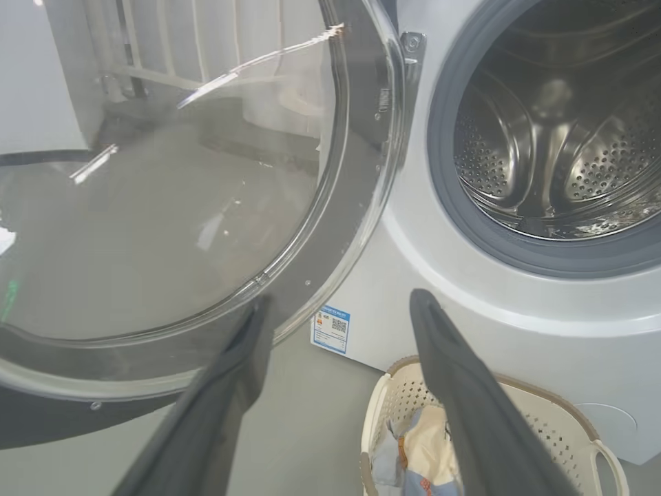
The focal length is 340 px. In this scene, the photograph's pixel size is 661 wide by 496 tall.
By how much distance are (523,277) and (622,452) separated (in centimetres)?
33.2

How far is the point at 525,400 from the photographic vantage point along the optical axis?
0.451 meters

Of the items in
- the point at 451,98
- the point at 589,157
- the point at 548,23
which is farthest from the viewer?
the point at 589,157

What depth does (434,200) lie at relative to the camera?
394 mm

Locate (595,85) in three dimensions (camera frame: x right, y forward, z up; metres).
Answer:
(0.391, 0.470, 0.241)

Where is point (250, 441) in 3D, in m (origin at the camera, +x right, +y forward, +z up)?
(-0.111, 0.492, -0.271)

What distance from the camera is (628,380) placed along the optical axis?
15.77 inches

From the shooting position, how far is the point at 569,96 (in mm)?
496

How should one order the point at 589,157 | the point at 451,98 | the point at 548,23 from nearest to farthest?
the point at 451,98 → the point at 548,23 → the point at 589,157

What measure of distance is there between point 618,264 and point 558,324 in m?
0.102

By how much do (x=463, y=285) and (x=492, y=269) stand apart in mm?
44

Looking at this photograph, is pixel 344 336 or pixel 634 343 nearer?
pixel 634 343

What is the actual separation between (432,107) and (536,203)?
369 mm

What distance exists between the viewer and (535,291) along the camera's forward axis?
40.6 centimetres

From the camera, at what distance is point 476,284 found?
43.2cm

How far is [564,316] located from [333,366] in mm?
364

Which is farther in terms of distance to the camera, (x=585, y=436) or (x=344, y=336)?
(x=344, y=336)

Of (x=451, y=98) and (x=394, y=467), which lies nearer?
(x=451, y=98)

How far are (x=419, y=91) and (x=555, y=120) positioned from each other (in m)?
0.349

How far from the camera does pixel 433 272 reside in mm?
442

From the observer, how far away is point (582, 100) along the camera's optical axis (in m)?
0.494

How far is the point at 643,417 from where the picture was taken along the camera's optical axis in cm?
42.2

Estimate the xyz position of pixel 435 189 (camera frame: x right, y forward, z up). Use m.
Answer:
(0.120, 0.386, 0.066)
